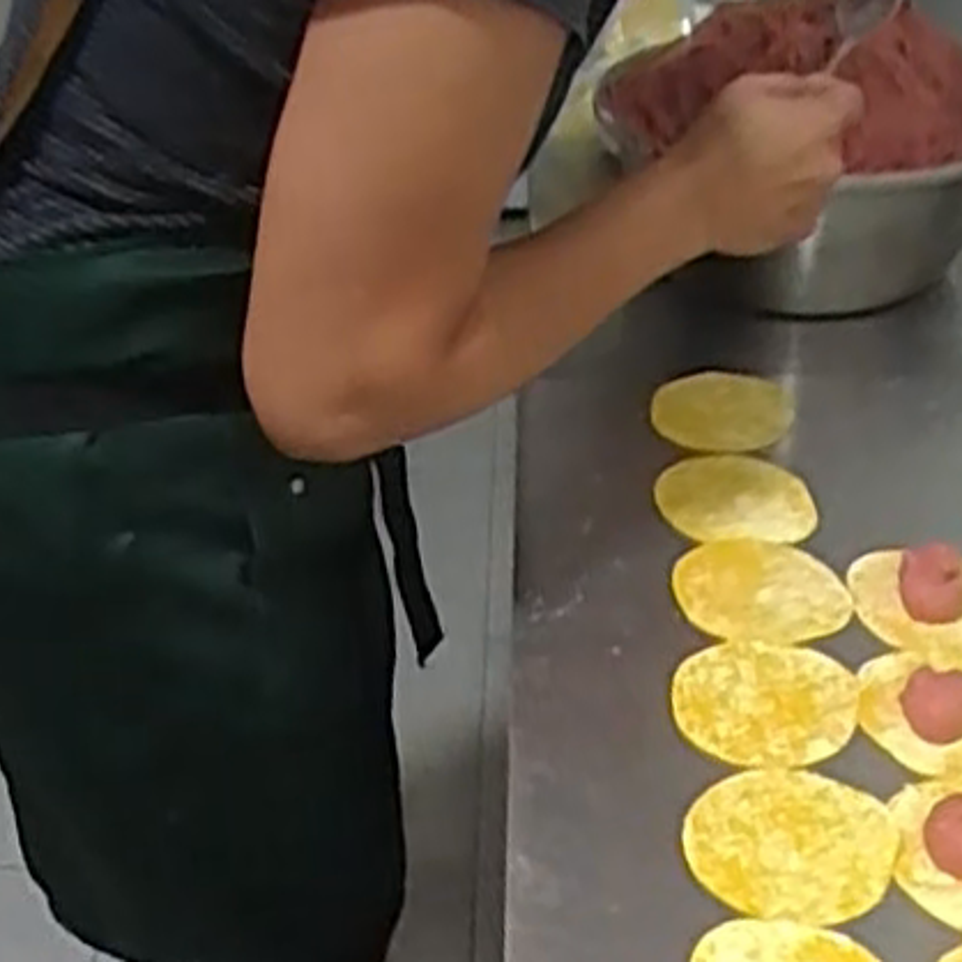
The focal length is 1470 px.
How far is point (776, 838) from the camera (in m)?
0.61
